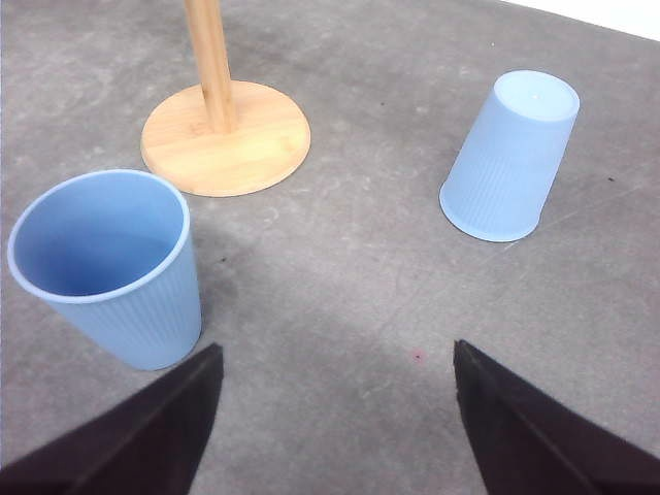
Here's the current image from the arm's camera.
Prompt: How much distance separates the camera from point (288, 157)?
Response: About 409 mm.

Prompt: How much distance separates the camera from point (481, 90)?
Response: About 500 mm.

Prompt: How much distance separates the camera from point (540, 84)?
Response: About 318 mm.

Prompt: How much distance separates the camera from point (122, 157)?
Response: About 415 mm.

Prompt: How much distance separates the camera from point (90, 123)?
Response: About 440 mm.

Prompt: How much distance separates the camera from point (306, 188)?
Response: About 402 mm.

